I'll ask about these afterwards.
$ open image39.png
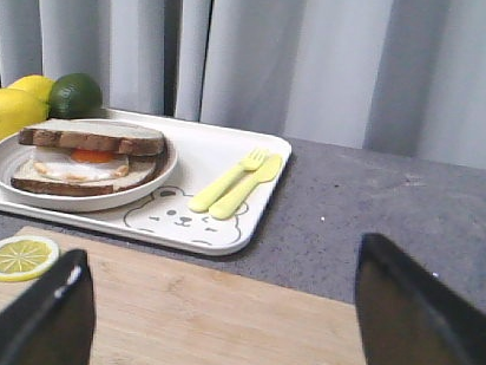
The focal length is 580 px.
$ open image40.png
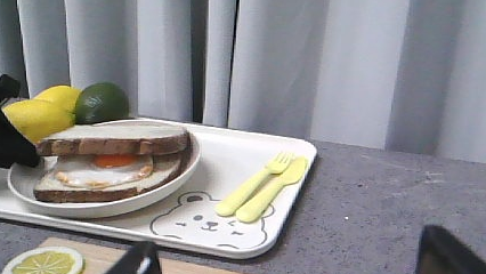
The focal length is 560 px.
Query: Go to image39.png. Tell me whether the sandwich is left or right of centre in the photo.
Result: left
